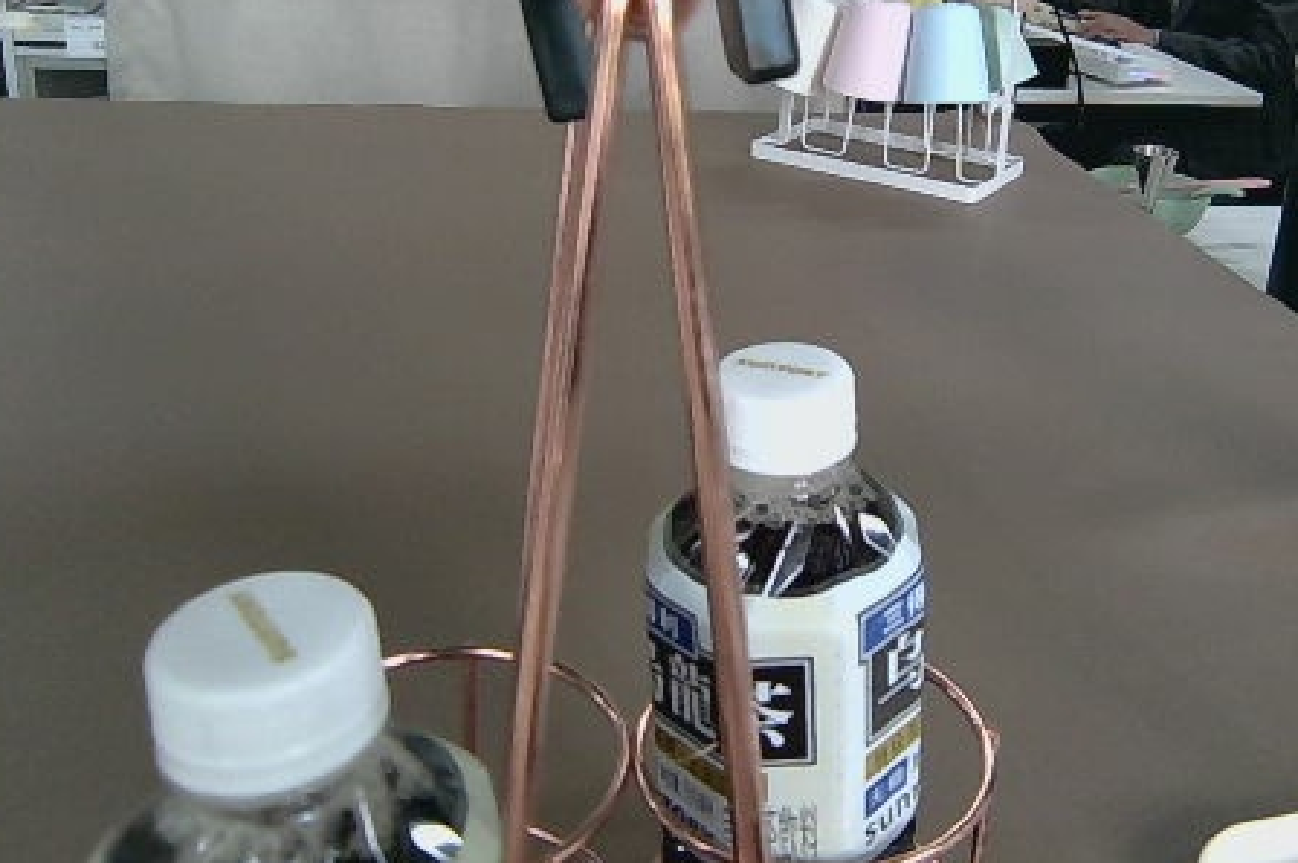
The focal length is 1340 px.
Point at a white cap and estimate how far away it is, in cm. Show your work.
Location: (265, 670)
Endpoints: (246, 580), (284, 791)
Size in pixels = sqrt((284 - 246)**2 + (791 - 580)**2) = 214 px
Real size ~ 3.1 cm
Distance from the camera = focal length * real size / size in pixels = 1340 * 3.1 / 214 = 19.4 cm
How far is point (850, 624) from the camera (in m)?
0.27
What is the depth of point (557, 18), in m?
0.17
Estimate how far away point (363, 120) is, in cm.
126.6
